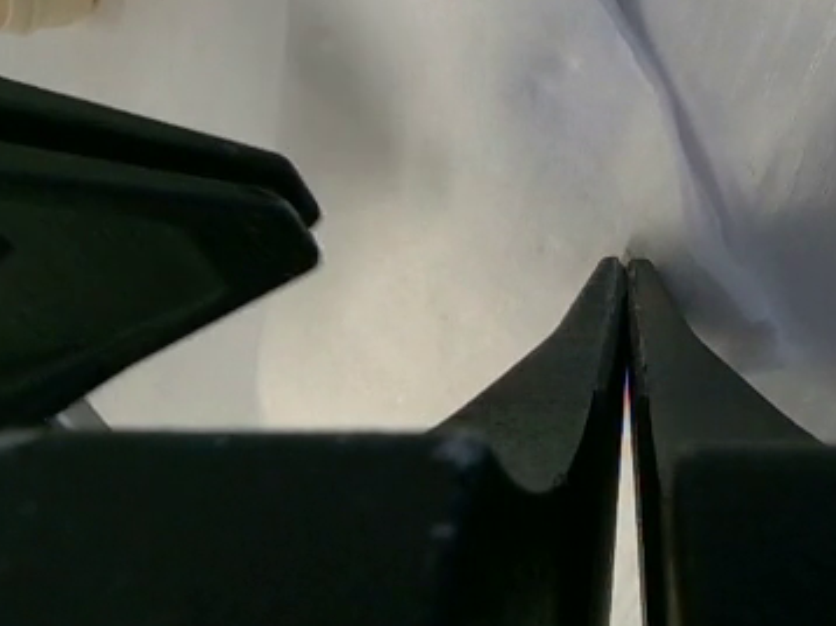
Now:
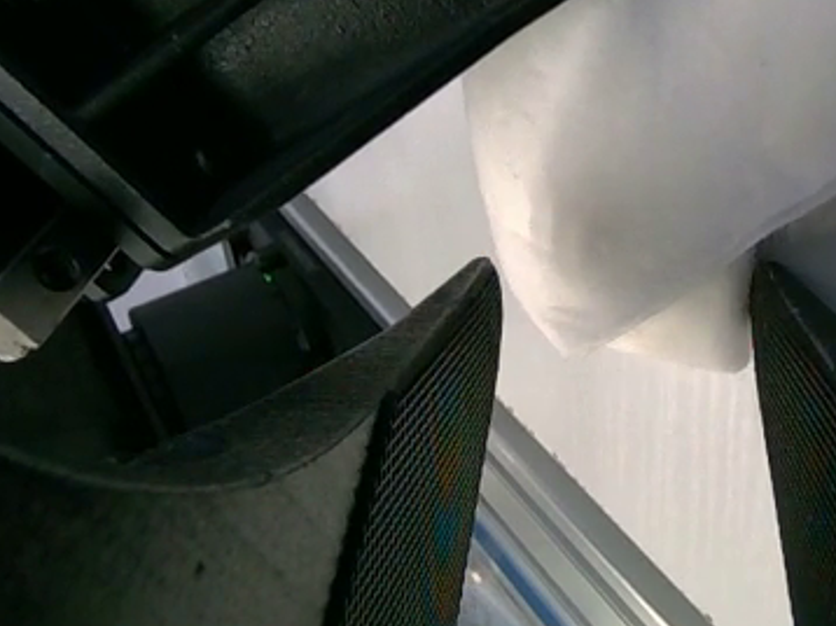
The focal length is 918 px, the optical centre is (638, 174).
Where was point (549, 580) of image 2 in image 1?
out of view
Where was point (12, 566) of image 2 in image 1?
on the gripper
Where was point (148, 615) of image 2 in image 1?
on the gripper
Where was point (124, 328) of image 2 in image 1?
out of view
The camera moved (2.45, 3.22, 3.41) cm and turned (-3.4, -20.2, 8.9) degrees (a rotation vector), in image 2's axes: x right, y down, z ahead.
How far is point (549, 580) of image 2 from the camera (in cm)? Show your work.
Same point in image 1: out of view, so can't triangulate
Estimated depth: about 28.7 cm
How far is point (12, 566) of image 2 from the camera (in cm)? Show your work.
Same point in image 1: it moves with the camera, so can't triangulate
Estimated depth: about 4.0 cm
